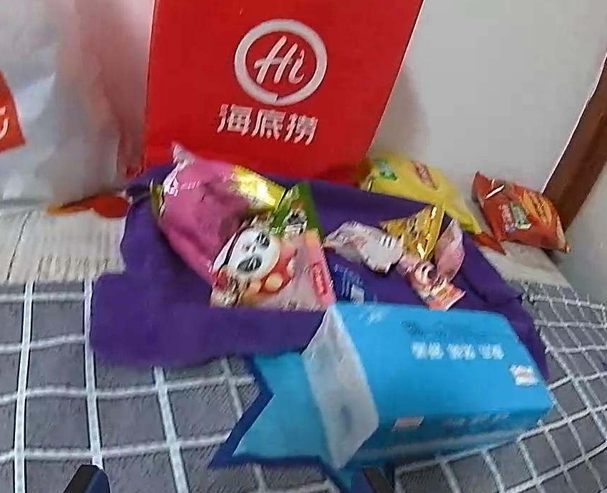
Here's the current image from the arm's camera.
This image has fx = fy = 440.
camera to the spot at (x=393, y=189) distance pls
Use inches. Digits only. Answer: 20.0
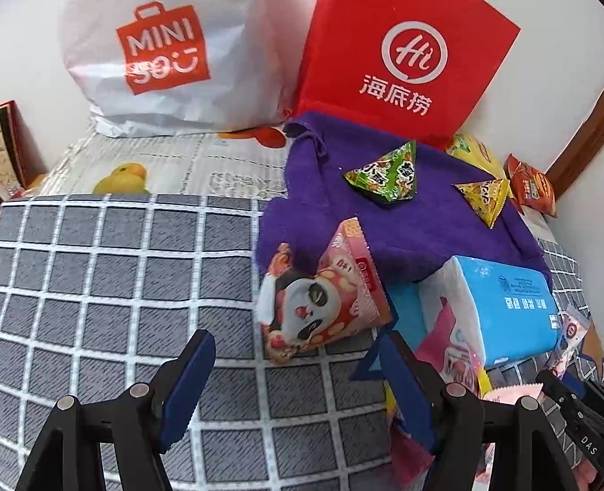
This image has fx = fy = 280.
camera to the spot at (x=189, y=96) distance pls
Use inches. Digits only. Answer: 9.5
